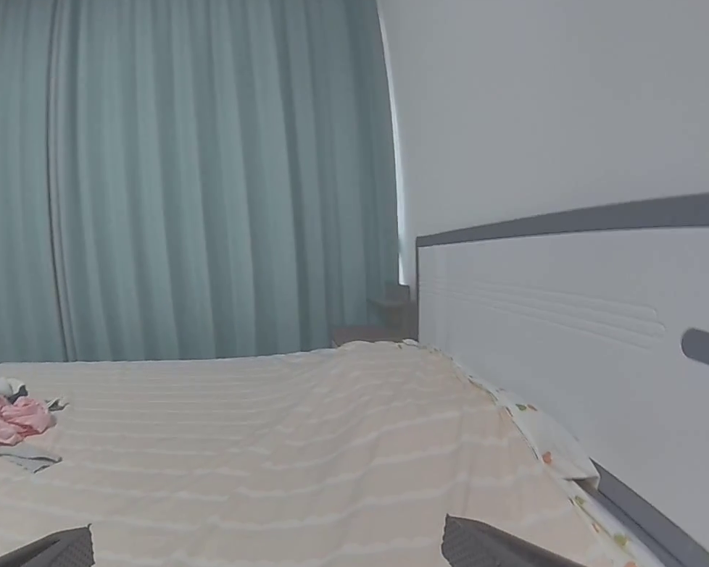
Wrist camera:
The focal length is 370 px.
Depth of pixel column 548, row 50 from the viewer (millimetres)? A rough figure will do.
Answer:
~681 millimeters
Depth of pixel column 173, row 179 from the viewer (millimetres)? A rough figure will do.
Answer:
~1647 millimeters
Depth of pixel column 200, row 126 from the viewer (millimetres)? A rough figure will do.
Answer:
~1661 millimeters
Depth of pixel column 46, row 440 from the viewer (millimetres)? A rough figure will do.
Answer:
~624 millimeters
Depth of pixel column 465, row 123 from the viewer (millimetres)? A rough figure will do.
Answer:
~1098 millimeters
